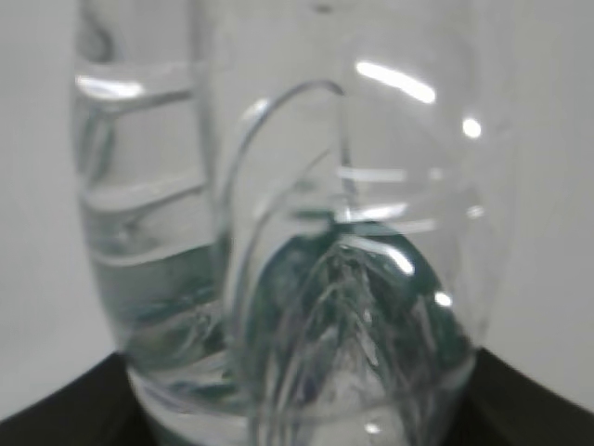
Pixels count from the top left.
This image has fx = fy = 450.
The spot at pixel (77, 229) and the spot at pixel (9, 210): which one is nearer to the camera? The spot at pixel (9, 210), it seems.
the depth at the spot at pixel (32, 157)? 25.8 centimetres, roughly.
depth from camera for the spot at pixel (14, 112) It's 24.7 centimetres away.
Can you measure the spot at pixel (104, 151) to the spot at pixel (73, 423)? About 25.8 centimetres, straight-line.
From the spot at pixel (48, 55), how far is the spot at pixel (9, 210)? About 9.4 centimetres apart.
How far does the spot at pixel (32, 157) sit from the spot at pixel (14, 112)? Around 2.6 centimetres, point to point.
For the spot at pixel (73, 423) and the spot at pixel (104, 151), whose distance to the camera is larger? The spot at pixel (104, 151), I'd say.
